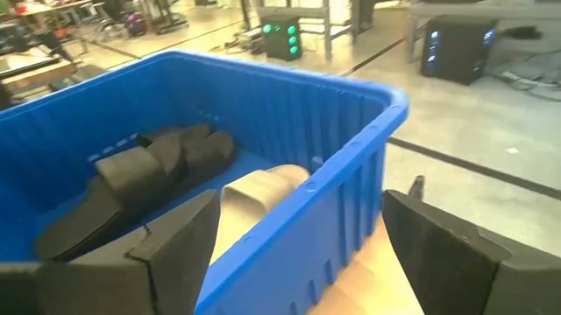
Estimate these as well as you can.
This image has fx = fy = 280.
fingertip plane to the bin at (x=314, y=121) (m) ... 0.325
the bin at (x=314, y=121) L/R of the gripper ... right
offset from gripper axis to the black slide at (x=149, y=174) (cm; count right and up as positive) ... (-22.1, -13.3)
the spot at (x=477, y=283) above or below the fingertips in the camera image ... below
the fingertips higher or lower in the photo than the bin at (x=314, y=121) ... lower
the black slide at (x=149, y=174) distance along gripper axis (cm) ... 32.0
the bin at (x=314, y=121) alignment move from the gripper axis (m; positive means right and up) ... (0.042, -0.046)
